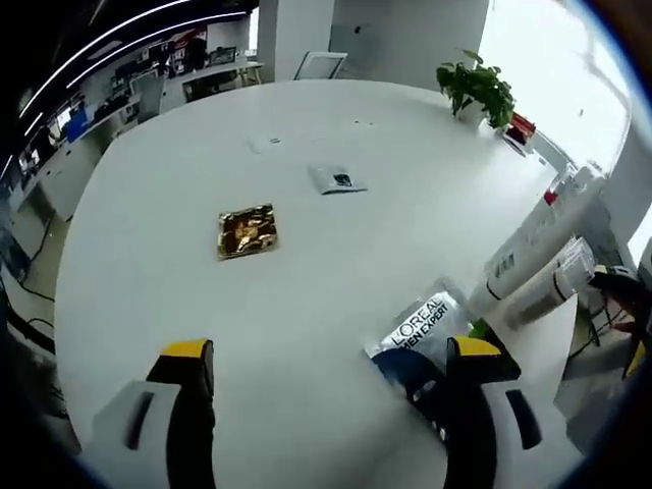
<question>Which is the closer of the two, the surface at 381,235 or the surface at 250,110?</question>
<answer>the surface at 381,235</answer>
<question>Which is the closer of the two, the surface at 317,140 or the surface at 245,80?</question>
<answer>the surface at 317,140</answer>
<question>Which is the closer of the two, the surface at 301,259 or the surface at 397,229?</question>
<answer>the surface at 301,259</answer>
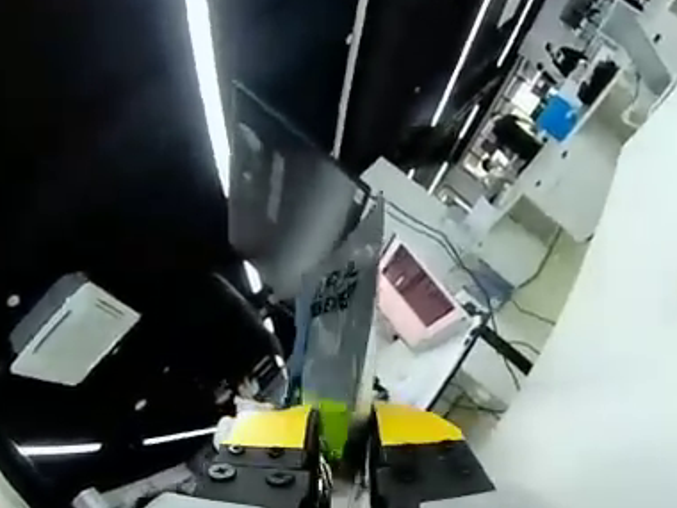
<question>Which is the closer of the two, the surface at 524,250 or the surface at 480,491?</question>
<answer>the surface at 480,491</answer>
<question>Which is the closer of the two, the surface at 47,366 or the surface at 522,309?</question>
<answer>the surface at 47,366</answer>
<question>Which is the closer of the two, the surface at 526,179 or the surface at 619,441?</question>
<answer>the surface at 619,441</answer>
